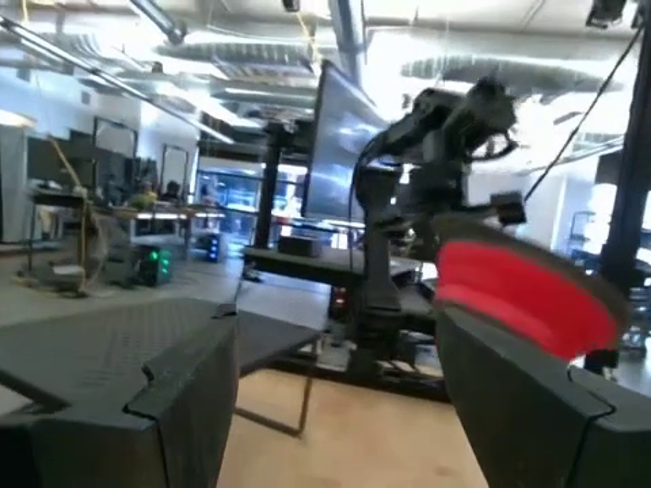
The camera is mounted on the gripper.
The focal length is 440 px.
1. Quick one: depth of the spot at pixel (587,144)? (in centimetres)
452 centimetres.
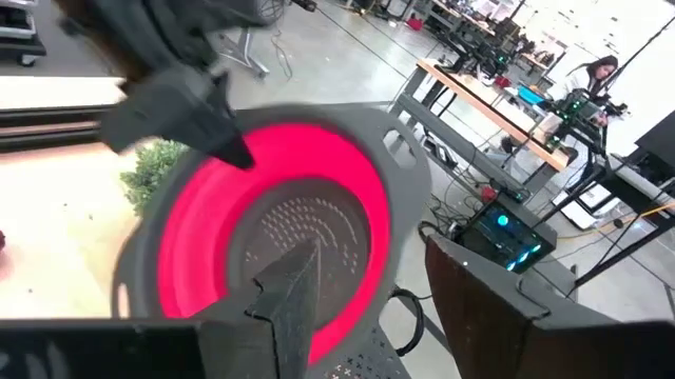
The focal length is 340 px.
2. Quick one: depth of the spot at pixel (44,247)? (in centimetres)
41 centimetres.
